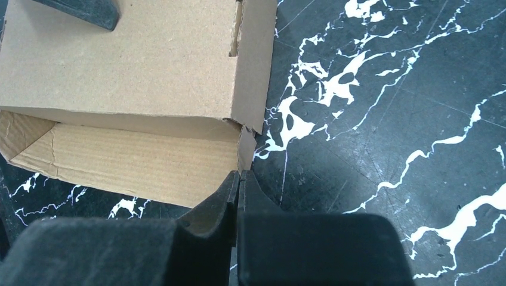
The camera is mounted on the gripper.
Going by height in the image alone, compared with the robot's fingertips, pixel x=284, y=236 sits lower.
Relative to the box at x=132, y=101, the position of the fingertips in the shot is lower.
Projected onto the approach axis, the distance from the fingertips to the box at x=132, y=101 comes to 2.4 cm.
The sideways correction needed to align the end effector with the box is 5.6 cm to the left.
